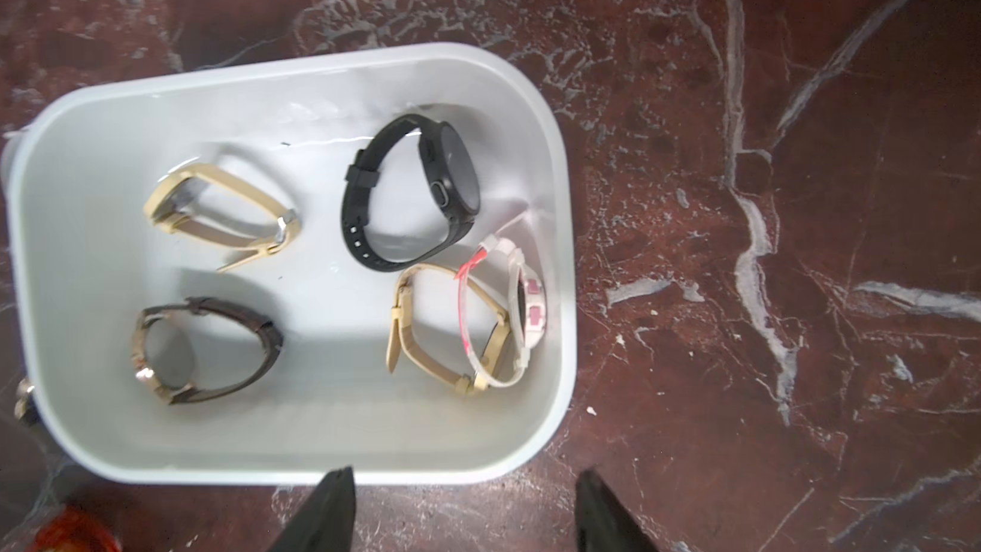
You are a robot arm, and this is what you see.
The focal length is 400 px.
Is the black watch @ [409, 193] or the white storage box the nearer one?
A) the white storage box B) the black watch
A) the white storage box
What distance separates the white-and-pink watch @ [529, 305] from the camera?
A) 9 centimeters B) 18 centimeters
B) 18 centimeters
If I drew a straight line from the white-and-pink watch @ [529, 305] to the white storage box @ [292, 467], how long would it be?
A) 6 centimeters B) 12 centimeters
B) 12 centimeters
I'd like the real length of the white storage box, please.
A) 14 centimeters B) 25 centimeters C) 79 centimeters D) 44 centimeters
B) 25 centimeters
